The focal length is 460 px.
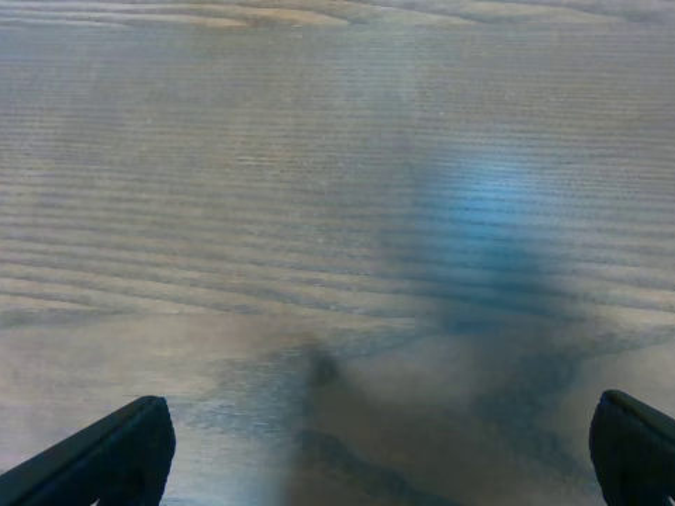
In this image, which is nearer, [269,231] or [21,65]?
[269,231]

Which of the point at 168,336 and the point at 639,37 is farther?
the point at 639,37

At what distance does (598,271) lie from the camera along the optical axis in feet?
0.601

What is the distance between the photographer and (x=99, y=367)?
0.191 meters

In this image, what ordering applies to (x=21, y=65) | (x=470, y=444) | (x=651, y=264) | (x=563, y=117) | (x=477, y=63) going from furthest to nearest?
(x=21, y=65)
(x=477, y=63)
(x=563, y=117)
(x=651, y=264)
(x=470, y=444)

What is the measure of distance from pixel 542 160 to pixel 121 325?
0.666 feet

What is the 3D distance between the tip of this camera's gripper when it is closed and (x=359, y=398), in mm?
81

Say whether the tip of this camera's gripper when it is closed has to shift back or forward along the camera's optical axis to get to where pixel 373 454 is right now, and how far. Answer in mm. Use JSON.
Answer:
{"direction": "forward", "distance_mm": 69}

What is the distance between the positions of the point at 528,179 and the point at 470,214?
0.034 meters

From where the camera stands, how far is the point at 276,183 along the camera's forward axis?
0.732 feet

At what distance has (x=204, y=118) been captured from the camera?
0.248 meters

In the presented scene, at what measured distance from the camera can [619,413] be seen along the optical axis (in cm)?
7.6

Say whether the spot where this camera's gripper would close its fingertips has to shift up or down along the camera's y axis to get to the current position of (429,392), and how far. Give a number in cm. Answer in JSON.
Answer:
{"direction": "down", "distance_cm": 1.9}

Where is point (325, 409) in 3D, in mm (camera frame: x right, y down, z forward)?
(-4, 59, 173)

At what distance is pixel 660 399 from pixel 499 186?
4.25 inches

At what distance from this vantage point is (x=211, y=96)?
25.5cm

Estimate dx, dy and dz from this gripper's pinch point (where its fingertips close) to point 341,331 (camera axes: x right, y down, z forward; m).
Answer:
(-0.005, -0.002, 0.091)

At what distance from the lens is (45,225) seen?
0.227 meters

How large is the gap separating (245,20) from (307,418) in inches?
9.24

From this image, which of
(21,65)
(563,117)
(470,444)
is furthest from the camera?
(21,65)

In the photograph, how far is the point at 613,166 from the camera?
205 mm

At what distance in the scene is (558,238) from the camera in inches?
7.57

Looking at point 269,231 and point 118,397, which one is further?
point 269,231

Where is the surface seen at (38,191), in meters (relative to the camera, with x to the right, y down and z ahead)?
(-0.148, -0.030, 0.237)

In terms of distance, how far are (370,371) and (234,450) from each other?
2.27 inches

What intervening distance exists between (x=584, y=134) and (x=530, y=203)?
0.051 m

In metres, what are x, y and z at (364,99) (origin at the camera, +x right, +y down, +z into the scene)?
(0.015, -0.082, 0.242)
